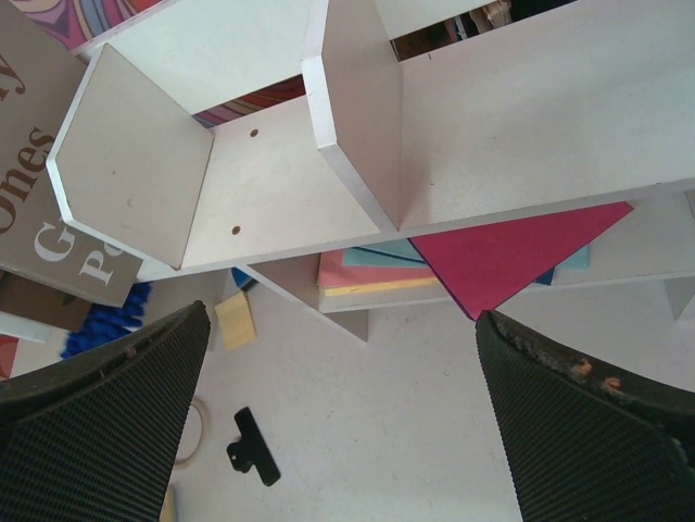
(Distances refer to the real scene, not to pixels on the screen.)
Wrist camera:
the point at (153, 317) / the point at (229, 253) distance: 28.4 cm
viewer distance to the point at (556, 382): 9.5 cm
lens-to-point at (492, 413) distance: 43.2 cm
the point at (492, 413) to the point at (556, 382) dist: 37.3 cm
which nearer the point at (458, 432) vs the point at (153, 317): the point at (458, 432)
